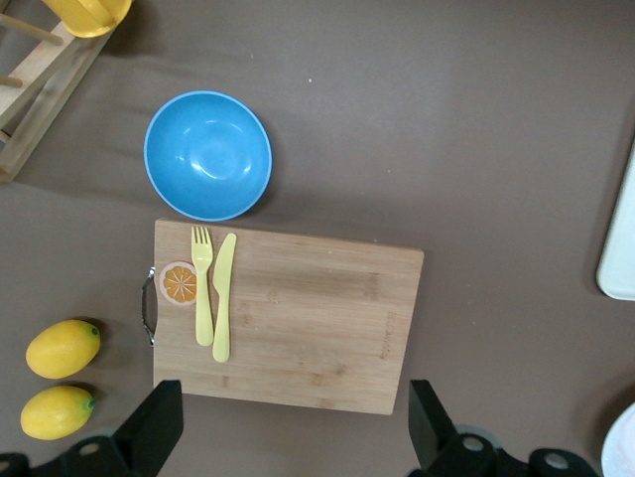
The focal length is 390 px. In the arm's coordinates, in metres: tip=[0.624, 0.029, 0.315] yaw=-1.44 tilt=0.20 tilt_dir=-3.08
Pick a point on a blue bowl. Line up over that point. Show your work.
Blue bowl: at (208, 154)
Spot straight below the gripper: (315, 220)
Error right in the image ≈ -0.121 m
Error up in the image ≈ 0.082 m
Image right, in the arm's axes = (cos(yaw), sin(yaw)) = (cos(-1.44), sin(-1.44)) = (0.130, -0.991)
Image up, in the arm's axes = (-sin(yaw), cos(yaw)) = (0.991, 0.130)
Move = error right × image right + error up × image up = -0.121 × (0.130, -0.991) + 0.082 × (0.991, 0.130) = (0.066, 0.131) m
Goal = tip + move = (0.624, 0.029) + (0.066, 0.131) = (0.690, 0.160) m
Length of the move = √(0.066² + 0.131²) = 0.147 m
Lined up before the move (within 0.02 m)? 0.147 ≥ 0.02, so no
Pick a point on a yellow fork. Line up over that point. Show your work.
Yellow fork: at (202, 288)
Spot straight below the gripper: (315, 220)
Error right in the image ≈ -0.141 m
Error up in the image ≈ -0.079 m
Image right, in the arm's axes = (cos(yaw), sin(yaw)) = (cos(-1.44), sin(-1.44)) = (0.130, -0.991)
Image up, in the arm's axes = (-sin(yaw), cos(yaw)) = (0.991, 0.130)
Move = error right × image right + error up × image up = -0.141 × (0.130, -0.991) + (-0.079) × (0.991, 0.130) = (-0.097, 0.129) m
Goal = tip + move = (0.624, 0.029) + (-0.097, 0.129) = (0.527, 0.158) m
Length of the move = √((-0.097)² + 0.129²) = 0.161 m
Lined up before the move (within 0.02 m)? 0.161 ≥ 0.02, so no
